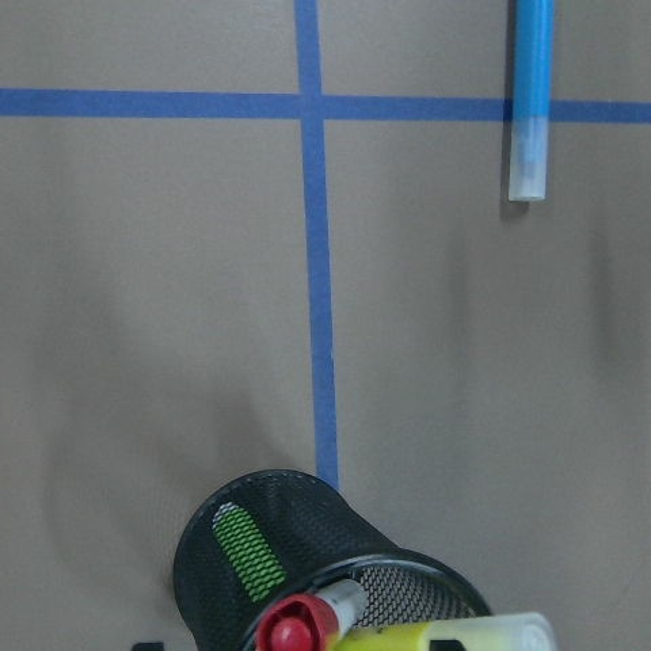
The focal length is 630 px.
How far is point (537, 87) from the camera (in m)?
0.27
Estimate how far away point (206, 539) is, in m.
0.24
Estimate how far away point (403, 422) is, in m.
0.28
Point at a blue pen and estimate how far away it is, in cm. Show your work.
Position in the image: (522, 172)
Edges: (515, 99), (550, 101)
Apparent size = √((550 - 515)² + (101 - 99)²) = 35 px
Actual size ≈ 1.5 cm
Distance = focal length · actual size / apparent size = 630 · 1.5 / 35 = 27.0 cm
